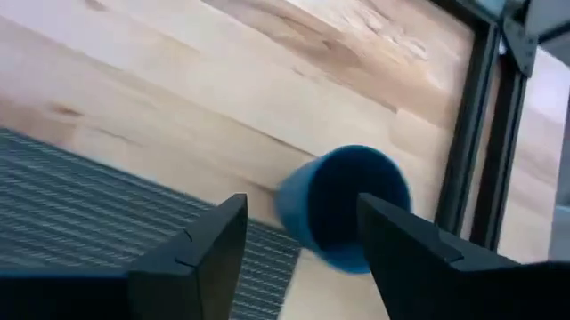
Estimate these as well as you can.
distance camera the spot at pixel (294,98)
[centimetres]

approx. 29.0 centimetres

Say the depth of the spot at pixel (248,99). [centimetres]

approx. 27.5 centimetres

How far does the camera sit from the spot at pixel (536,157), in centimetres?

approx. 39.6 centimetres

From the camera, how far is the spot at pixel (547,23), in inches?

approx. 16.0 inches

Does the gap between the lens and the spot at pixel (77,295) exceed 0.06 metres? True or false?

false

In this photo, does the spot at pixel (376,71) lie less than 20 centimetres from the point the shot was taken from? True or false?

false

